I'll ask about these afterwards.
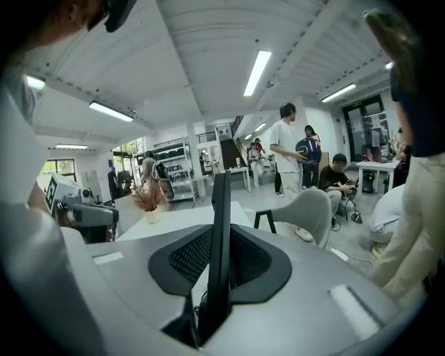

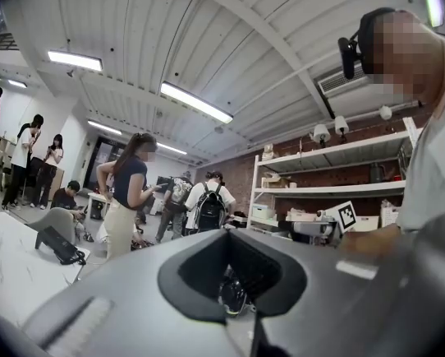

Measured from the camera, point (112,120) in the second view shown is 9.6 ft away.
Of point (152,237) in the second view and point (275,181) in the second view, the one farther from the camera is point (152,237) in the second view.
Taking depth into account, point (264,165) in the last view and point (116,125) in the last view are 14.6 ft apart.
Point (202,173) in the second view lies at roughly 17.4 ft from the camera.
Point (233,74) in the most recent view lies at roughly 4.7 ft from the camera.
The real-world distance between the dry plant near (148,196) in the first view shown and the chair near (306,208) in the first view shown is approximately 3.2 ft.
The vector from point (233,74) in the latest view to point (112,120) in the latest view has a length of 13.1 ft.
